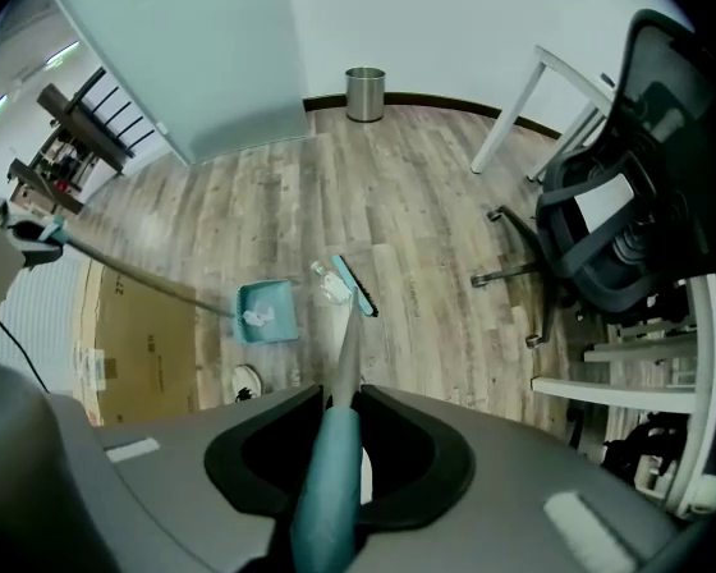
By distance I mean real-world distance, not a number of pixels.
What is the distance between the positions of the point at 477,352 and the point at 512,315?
9.69 inches

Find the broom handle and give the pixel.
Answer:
[330, 500]

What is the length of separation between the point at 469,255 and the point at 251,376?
1.02 meters

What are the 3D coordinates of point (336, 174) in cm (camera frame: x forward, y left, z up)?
(88.0, 9.9, 56.1)

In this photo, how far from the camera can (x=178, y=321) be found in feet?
1.89

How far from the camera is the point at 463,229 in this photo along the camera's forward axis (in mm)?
819

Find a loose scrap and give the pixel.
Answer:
(325, 282)

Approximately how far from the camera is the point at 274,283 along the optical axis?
71.4 centimetres

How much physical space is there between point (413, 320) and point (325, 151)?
975 mm

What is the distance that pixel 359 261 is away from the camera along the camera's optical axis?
2.509ft

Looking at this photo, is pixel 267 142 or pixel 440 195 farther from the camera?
pixel 267 142

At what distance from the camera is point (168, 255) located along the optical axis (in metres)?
0.76

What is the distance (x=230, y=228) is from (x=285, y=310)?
20.19 inches

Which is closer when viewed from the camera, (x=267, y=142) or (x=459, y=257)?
(x=459, y=257)

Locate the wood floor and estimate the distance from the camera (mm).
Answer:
(441, 201), 855 mm

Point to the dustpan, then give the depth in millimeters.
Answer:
(266, 312), 696 millimeters

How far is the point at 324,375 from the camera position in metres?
0.65

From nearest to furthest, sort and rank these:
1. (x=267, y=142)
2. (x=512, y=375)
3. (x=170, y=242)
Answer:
(x=512, y=375)
(x=170, y=242)
(x=267, y=142)

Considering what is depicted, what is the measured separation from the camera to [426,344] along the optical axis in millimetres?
690

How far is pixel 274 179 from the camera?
2.857 ft

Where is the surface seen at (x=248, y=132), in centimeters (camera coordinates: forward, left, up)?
(85.0, 62.3, 91.8)
